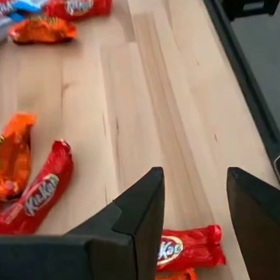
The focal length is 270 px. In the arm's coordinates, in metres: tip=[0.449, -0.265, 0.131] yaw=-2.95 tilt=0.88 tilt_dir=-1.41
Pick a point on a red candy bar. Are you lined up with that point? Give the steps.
Red candy bar: pixel (186, 248)
Going straight down, the gripper lands at: (179, 233)
Error right in the picture ≈ 0.006 m
Error up in the picture ≈ -0.011 m
Picture right, in the arm's axes = (cos(yaw), sin(yaw)) = (cos(-2.95), sin(-2.95)) = (-0.982, -0.190)
Picture up, in the arm's axes = (-sin(yaw), cos(yaw)) = (0.190, -0.982)
Move = error right × picture right + error up × picture up = 0.006 × (-0.982, -0.190) + (-0.011) × (0.190, -0.982) = (-0.008, 0.010) m
New position = tip + move = (0.449, -0.265) + (-0.008, 0.010) = (0.441, -0.255) m
Length of the move = √((-0.008)² + 0.010²) = 0.013 m
Lined up (within 0.02 m)? 0.013 < 0.02, so yes
